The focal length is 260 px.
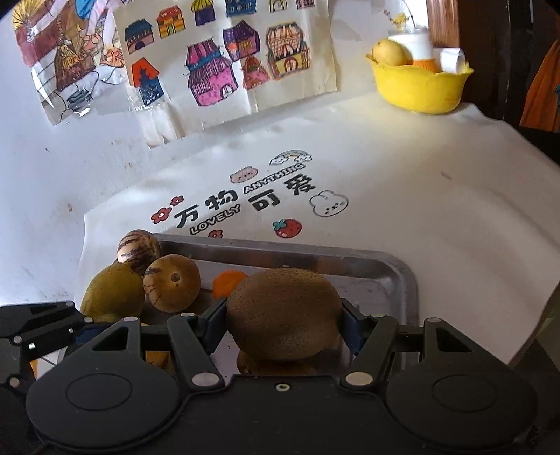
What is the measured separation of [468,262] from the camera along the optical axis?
0.634 ft

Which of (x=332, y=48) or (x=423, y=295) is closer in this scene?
(x=423, y=295)

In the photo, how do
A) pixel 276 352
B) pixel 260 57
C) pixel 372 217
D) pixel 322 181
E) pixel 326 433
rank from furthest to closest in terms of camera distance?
1. pixel 260 57
2. pixel 322 181
3. pixel 372 217
4. pixel 276 352
5. pixel 326 433

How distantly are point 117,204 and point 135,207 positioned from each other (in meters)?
0.06

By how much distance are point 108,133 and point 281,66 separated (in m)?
0.32

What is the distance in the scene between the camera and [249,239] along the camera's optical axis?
0.872 ft

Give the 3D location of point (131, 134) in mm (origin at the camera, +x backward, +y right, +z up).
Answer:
(-357, -253, 178)

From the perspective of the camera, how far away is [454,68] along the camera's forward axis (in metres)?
0.32

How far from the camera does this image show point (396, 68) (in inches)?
12.55

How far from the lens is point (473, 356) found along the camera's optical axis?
0.187ft

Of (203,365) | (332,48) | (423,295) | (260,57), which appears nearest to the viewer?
(203,365)

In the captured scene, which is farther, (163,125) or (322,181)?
(163,125)

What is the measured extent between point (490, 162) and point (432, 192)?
0.14 metres

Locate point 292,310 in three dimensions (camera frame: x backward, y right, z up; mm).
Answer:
(-110, 4, -30)

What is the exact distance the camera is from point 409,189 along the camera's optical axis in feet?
0.88

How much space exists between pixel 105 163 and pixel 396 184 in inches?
17.78

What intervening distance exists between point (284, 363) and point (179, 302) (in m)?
0.12

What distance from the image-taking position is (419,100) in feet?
1.16

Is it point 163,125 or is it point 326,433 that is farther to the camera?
point 163,125

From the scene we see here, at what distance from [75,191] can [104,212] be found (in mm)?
85

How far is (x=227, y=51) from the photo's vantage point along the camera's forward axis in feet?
1.08

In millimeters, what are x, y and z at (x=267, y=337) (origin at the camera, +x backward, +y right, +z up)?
(-108, -7, -41)

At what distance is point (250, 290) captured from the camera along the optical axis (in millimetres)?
118
